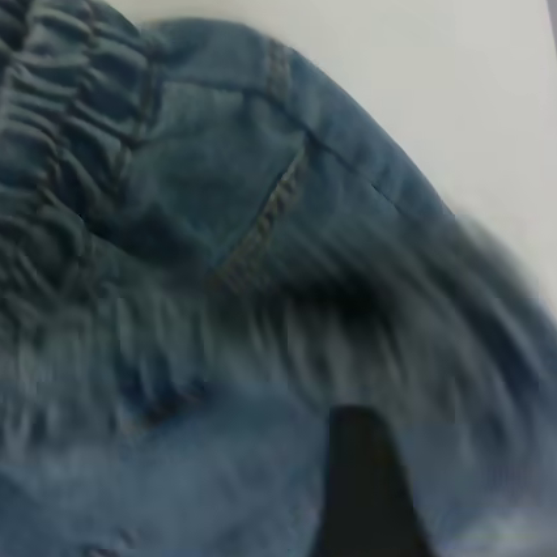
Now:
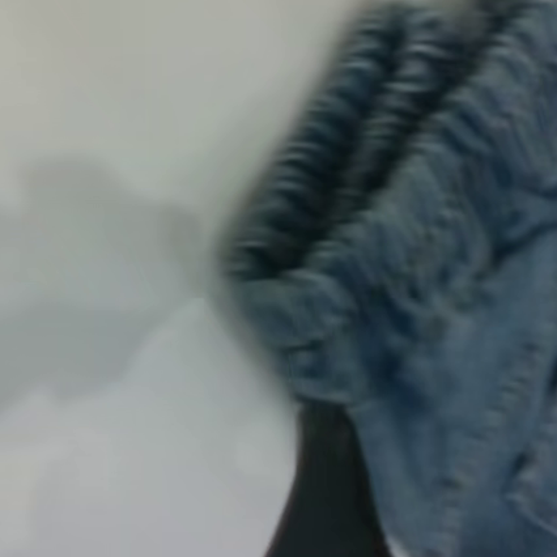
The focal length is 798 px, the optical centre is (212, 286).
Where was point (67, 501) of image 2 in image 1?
out of view
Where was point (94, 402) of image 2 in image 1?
out of view
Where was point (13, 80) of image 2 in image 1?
out of view
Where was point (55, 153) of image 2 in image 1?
out of view
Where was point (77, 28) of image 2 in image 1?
out of view
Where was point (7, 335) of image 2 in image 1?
out of view
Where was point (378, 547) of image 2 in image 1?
on the gripper
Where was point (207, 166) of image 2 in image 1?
out of view
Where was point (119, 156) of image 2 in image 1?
out of view
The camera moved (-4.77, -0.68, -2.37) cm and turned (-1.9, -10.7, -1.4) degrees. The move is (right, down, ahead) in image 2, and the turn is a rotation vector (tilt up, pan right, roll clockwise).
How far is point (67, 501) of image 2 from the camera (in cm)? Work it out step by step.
In image 1: out of view, so can't triangulate
Depth by eye ≈ 21.1 cm
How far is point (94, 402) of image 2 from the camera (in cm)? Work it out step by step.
In image 1: out of view, so can't triangulate
Depth by eye ≈ 21.0 cm
